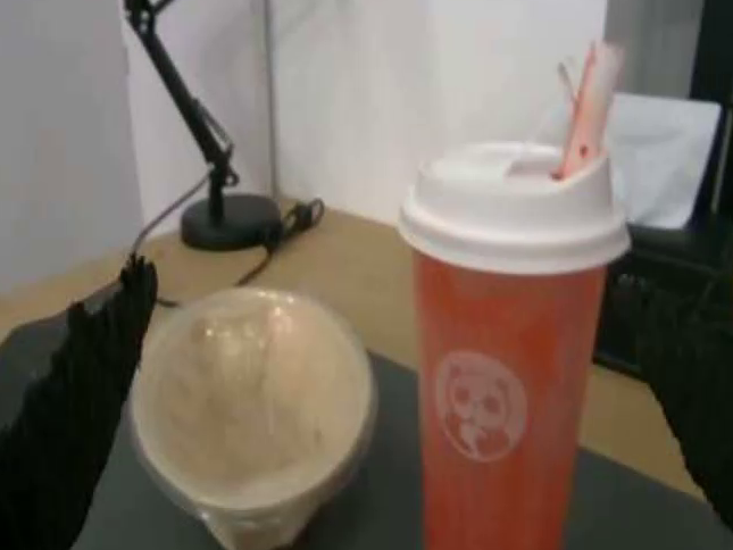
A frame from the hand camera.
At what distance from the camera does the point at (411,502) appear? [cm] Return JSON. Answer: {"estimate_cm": 35.2}
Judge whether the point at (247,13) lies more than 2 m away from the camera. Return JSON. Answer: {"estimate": false}
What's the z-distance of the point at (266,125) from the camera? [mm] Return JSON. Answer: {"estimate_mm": 954}
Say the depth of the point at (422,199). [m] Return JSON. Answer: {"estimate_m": 0.221}
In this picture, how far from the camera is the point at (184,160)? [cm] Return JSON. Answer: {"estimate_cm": 109.4}
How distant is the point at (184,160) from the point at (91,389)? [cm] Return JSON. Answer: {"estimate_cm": 107.0}
